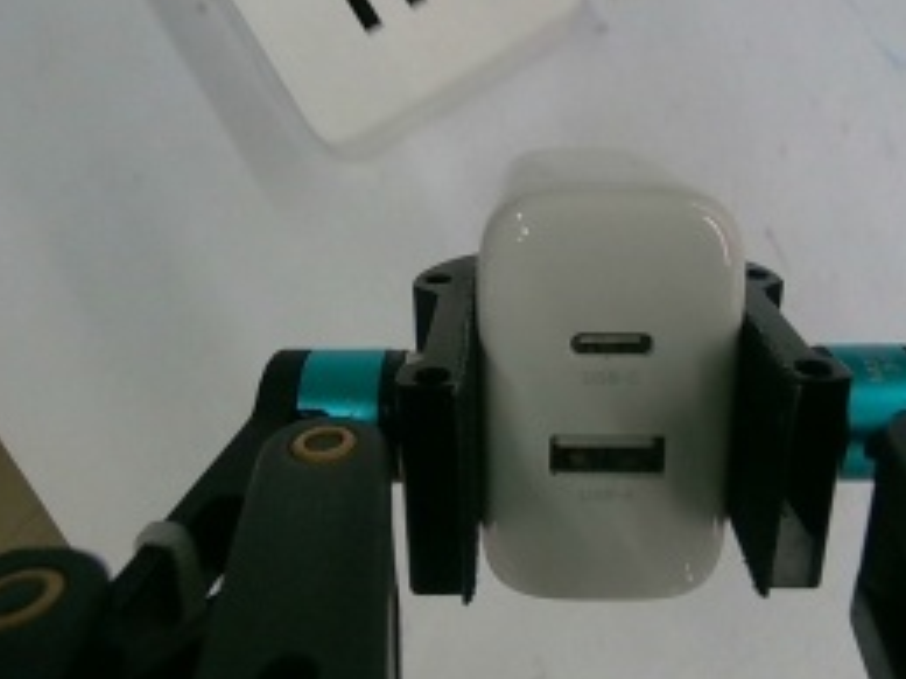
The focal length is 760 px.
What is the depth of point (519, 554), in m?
0.10
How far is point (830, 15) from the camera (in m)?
0.25
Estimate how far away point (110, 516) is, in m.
0.23
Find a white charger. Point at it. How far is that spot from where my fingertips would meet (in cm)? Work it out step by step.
Where the fingertips would meet: at (570, 316), depth: about 11.2 cm
White charger: at (610, 250), depth: about 8.6 cm
Forward = object depth - fingertip depth = 8.6 - 11.2 = -2.6 cm
Right of the fingertips: about 0.3 cm
Down from the fingertips: about -0.9 cm
Straight-line distance = sqrt(forward^2 + right^2 + down^2) = sqrt((-2.6)^2 + 0.3^2 + (-0.9)^2) = 2.8 cm
